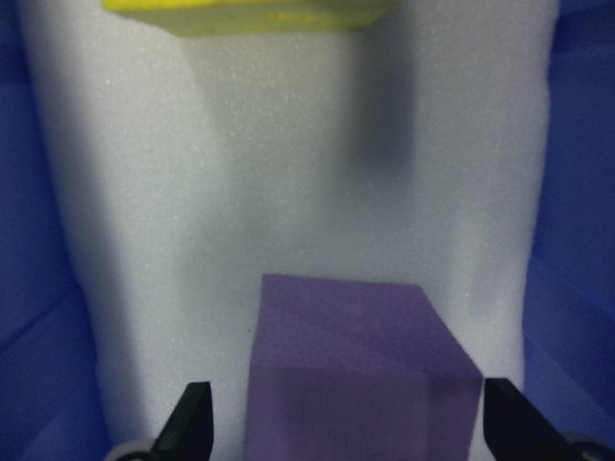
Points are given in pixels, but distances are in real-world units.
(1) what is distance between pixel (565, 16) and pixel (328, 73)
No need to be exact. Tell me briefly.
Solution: Pixel (565, 16) and pixel (328, 73) are 8 centimetres apart.
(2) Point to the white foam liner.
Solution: (289, 192)
